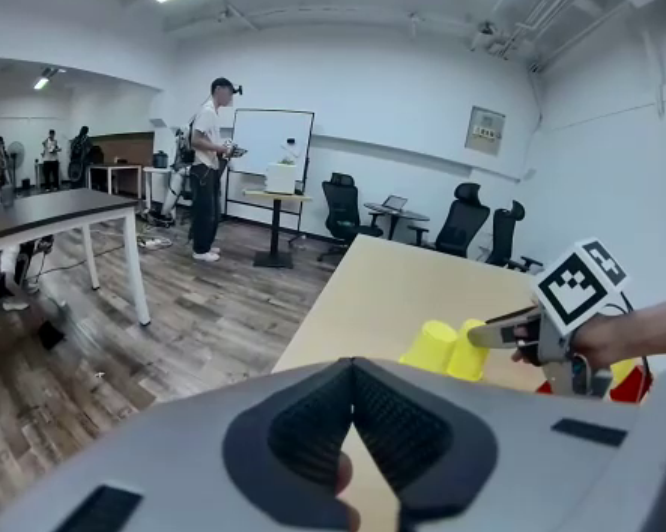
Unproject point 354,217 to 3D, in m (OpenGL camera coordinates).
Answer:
(0.268, 0.627, -2.852)

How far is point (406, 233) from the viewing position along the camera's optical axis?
2838 millimetres

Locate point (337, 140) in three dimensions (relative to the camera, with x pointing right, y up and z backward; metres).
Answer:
(0.047, 1.676, -2.763)

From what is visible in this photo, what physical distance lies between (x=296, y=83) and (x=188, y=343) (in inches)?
128.47

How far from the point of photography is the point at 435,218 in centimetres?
278.5

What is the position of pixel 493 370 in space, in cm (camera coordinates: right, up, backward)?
(26.8, -18.2, -31.7)

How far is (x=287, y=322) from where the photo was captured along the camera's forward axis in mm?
1543

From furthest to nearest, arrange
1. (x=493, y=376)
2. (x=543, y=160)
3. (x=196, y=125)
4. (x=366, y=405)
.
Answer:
(x=543, y=160) → (x=196, y=125) → (x=493, y=376) → (x=366, y=405)

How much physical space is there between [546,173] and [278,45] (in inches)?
153.62

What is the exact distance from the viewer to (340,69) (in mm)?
2352

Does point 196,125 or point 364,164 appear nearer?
point 196,125

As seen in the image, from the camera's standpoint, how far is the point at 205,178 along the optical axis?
6.158 ft

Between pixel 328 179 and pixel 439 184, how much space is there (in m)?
1.492

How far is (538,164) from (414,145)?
61.77 inches

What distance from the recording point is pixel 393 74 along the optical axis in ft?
7.291

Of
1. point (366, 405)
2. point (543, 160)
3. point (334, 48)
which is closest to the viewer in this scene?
point (366, 405)

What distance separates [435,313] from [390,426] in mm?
443

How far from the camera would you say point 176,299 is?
1.501 metres

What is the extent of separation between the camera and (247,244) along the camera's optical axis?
8.988 feet

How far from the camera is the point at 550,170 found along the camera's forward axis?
5.698 ft

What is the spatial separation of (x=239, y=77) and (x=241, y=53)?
1.372ft

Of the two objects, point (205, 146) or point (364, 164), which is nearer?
point (205, 146)

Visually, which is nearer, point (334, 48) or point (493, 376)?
point (493, 376)
